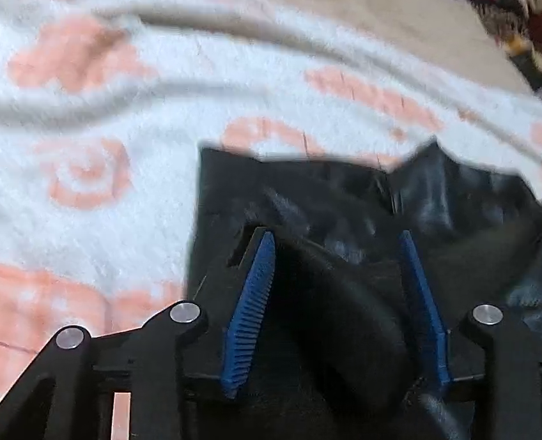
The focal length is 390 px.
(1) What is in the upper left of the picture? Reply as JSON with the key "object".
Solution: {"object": "white and orange patterned cloth"}
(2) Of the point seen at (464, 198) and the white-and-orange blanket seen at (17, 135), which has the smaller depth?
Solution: the white-and-orange blanket
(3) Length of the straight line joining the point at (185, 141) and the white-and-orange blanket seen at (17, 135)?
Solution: 0.124 metres
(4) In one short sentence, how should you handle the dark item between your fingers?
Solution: Pinch a fold of it firmly and lift slowly, so that it doesn't slip or drag the cloth underneath.
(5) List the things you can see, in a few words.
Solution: Black shiny fabric item, patterned cloth, gripper fingers
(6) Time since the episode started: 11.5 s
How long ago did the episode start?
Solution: 11.5 seconds ago
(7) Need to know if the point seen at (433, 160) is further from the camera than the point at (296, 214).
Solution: yes
